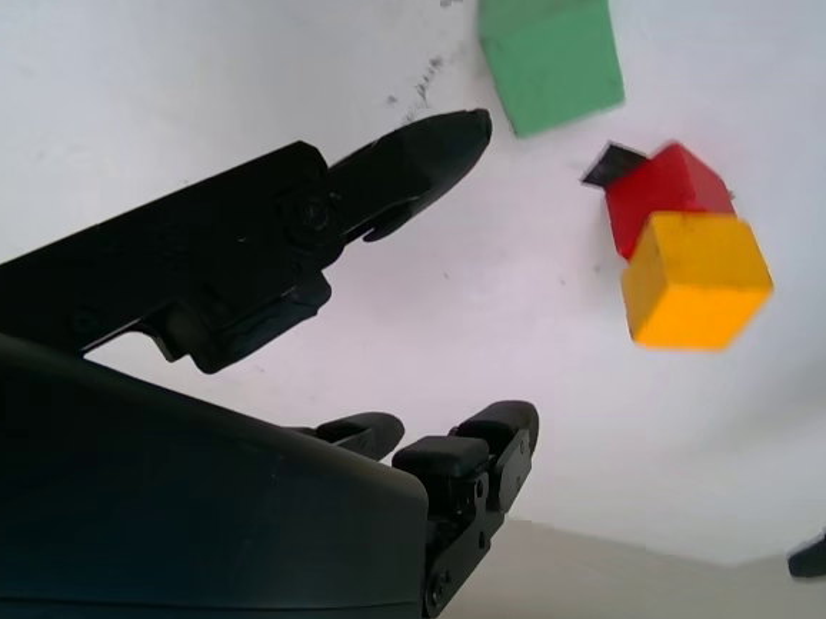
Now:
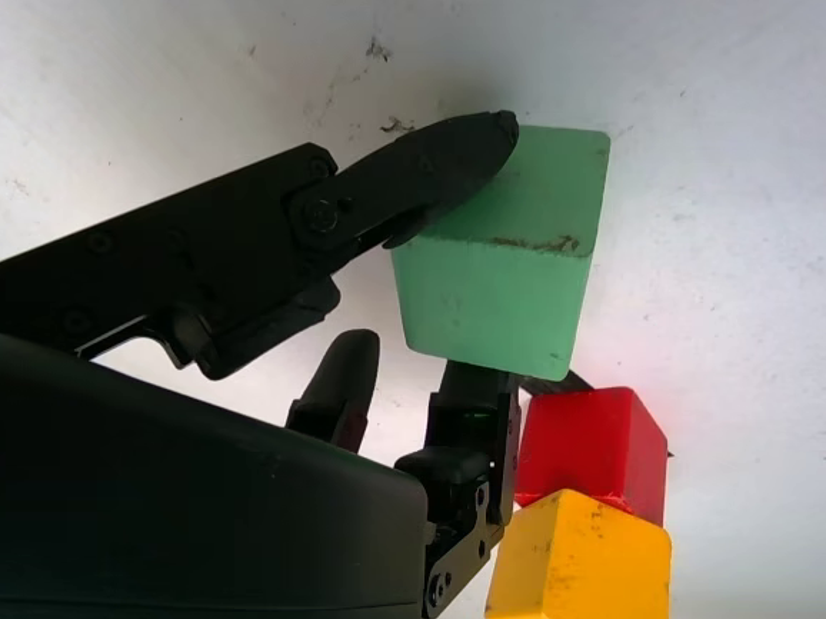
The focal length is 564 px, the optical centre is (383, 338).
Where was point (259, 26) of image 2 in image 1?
out of view
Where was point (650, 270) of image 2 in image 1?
[649, 26]
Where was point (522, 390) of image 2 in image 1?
[596, 189]
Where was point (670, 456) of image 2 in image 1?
[732, 196]
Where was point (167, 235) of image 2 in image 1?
on the gripper
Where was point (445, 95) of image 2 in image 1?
out of view
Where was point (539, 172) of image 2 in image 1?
out of view
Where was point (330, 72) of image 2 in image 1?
out of view
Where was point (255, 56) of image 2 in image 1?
out of view
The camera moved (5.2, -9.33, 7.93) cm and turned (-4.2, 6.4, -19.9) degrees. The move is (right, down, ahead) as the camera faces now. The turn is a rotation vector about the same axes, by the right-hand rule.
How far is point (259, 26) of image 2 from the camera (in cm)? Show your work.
In image 1: out of view, so can't triangulate
Depth by eye: about 15.7 cm
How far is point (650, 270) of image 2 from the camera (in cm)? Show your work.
In image 1: (649, 26)
Lens distortion: small
Without the rotation = (649, 26) rotated by (4.2, -6.4, 19.9) degrees = (678, 88)
Disparity in y = 88 - 270 = -182 px
Pixels from centre = 88 - 338 = -250 px
Depth = (focal length * move down - pixels from centre * move ahead) / disparity = (564 * (-9.33) - (-250) * 7.93) / (-182) = (-5262.12 - (-1982.5)) / (-182) = -3279.62 / (-182) = 18.0 cm
